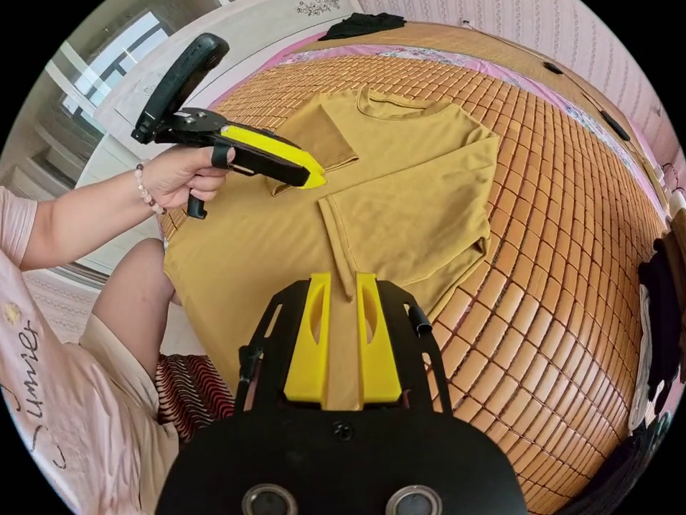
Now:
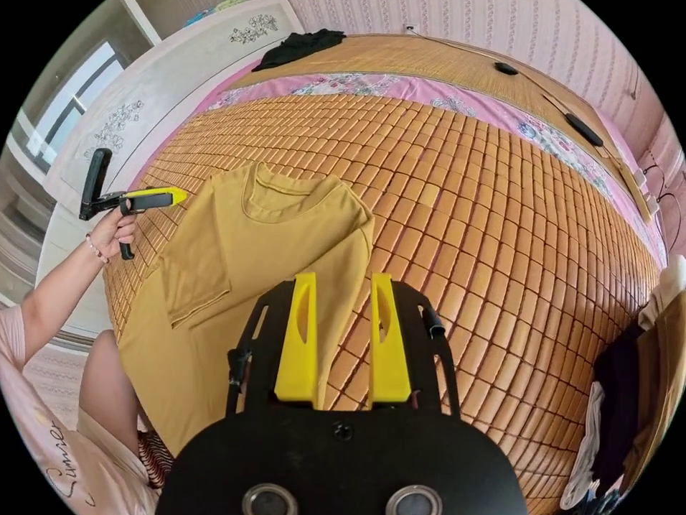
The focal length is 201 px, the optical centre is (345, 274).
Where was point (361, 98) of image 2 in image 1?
[444, 65]
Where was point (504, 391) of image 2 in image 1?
[589, 257]
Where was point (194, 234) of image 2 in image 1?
[301, 130]
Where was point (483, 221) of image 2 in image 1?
[551, 149]
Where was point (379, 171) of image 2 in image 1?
[475, 107]
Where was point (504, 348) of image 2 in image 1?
[581, 225]
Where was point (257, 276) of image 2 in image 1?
[386, 150]
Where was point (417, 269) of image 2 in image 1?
[517, 161]
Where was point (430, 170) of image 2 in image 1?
[511, 114]
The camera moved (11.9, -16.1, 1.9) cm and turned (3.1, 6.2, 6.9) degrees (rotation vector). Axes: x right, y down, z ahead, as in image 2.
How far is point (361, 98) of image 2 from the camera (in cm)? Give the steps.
In image 1: (444, 65)
Lens distortion: too large to triangulate
Depth ≈ 33.2 cm
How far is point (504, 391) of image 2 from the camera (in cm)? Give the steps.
In image 1: (589, 257)
Lens distortion: too large to triangulate
Depth ≈ 14.0 cm
